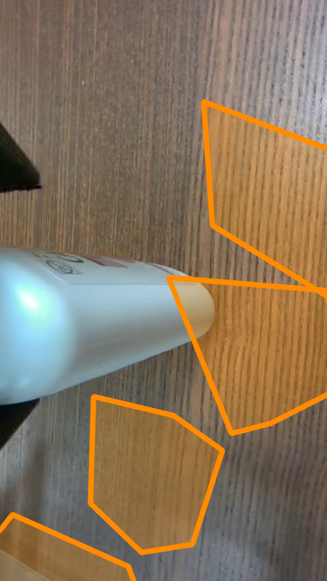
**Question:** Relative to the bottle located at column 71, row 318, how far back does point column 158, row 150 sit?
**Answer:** 3.5 inches

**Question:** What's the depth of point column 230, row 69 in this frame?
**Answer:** 5.5 inches

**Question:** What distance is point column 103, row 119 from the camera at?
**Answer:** 6.5 inches

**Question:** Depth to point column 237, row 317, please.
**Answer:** 5.5 inches

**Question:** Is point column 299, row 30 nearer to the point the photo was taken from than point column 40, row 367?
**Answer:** nope

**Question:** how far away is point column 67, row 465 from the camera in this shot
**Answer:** 6.9 inches

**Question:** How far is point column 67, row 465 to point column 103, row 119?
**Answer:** 6.5 inches

